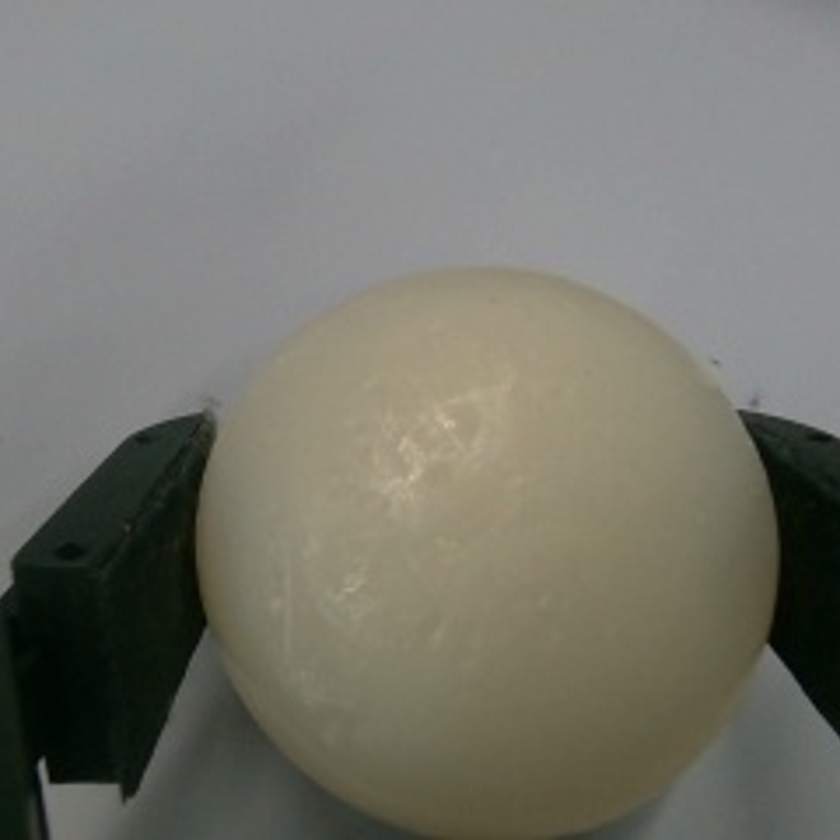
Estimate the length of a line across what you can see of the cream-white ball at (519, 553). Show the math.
True span ≈ 5.8 cm
Edges: (201, 553), (775, 553)
Span in pixels = 775 − 201 = 574 px
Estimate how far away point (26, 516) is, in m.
0.115
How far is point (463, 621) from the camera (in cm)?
6.7
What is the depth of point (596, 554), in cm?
6.9
